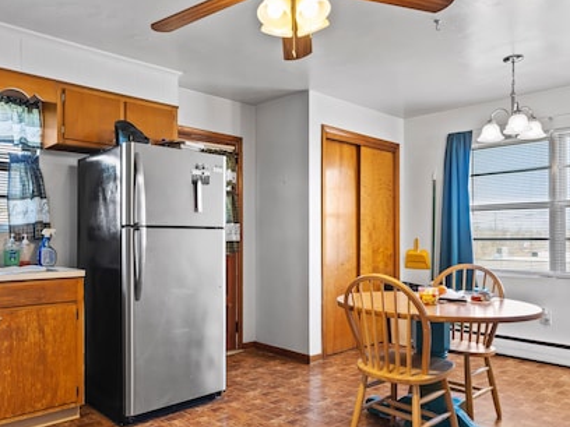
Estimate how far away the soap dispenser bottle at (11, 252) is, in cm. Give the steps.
Opposite edges: (11, 234), (11, 266)
Actual size ≈ 22.0 cm
Size in the image = 266 − 234 = 32 px
Focal length ≈ 470 px
Depth = focal length × actual size / size in the image = 470 × 22.0 / 32 = 323.1 cm
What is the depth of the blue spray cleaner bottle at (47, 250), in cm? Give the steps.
Opposite edges: (47, 227), (47, 267)
Actual size ≈ 28.3 cm
Size in the image = 267 − 227 = 40 px
Depth = focal length × actual size / size in the image = 470 × 28.3 / 40 = 332.5 cm
